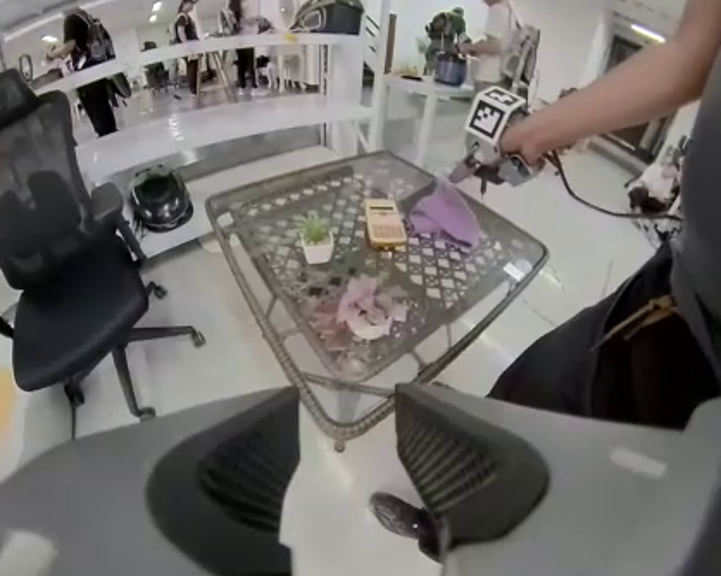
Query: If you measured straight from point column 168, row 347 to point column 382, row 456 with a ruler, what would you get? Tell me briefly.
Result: My estimate is 95.8 centimetres.
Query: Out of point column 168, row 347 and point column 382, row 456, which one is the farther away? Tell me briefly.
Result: The farther one is point column 168, row 347.
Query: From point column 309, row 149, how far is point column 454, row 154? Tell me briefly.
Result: Around 169.8 centimetres.
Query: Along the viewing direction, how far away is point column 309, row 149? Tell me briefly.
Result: About 193.8 centimetres from the camera.
